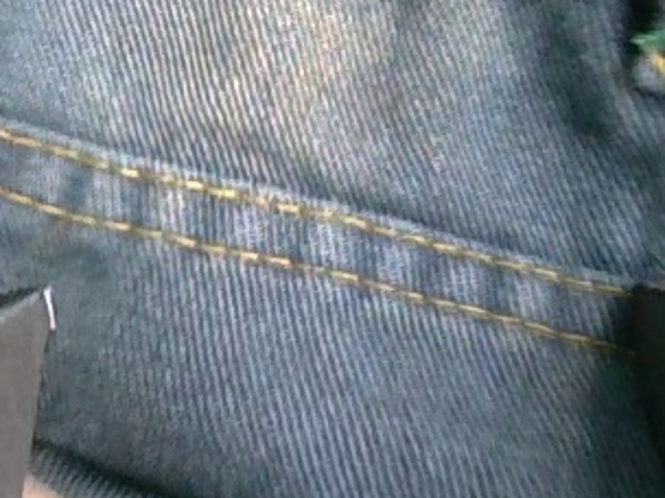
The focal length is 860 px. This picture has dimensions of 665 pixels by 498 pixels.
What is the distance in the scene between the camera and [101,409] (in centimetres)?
10.4

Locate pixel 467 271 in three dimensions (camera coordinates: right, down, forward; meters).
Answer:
(0.016, 0.003, 0.105)

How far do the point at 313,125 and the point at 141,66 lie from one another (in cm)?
2.2

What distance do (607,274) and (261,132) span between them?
4.5 centimetres

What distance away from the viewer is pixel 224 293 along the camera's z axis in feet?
0.34

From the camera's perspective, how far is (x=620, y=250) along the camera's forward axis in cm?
10.4

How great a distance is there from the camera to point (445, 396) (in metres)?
0.10

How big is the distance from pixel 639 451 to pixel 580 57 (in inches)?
1.84

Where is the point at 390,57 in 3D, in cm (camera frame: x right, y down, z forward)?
(0.7, -2.4, 10.6)

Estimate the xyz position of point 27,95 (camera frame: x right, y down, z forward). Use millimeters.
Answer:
(-38, -19, 103)

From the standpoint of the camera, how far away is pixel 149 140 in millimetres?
103

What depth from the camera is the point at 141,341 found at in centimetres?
10.3

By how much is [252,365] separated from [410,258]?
23mm

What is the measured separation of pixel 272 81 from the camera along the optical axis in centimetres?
10.4

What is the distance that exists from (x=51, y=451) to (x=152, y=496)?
14mm

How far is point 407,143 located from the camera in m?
0.10

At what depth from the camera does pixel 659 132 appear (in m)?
0.10
